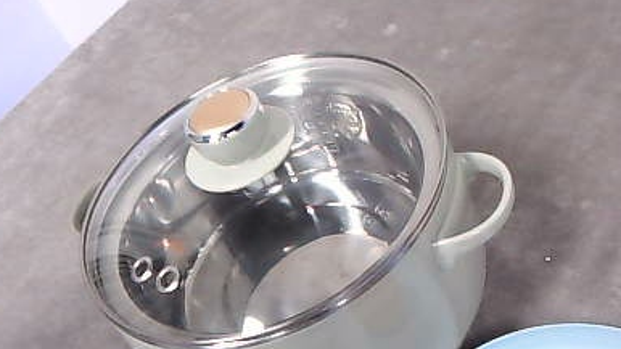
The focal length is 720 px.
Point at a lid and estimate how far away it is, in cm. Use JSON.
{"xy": [279, 192], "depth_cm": 55.0}
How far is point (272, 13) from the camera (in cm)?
84.6
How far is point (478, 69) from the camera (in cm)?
66.6
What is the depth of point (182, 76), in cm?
82.0
